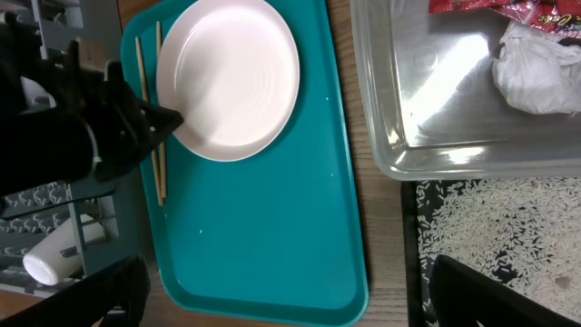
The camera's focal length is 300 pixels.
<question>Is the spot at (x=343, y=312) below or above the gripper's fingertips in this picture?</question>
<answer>below</answer>
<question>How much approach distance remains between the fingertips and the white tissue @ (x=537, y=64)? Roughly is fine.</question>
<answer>0.14 meters</answer>
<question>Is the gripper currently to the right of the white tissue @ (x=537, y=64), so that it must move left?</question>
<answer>no</answer>
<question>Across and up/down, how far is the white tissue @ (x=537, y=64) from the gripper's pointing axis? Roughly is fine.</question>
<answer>right 0.17 meters, up 0.05 meters</answer>
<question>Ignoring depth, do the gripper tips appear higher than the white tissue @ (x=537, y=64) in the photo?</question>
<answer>no</answer>
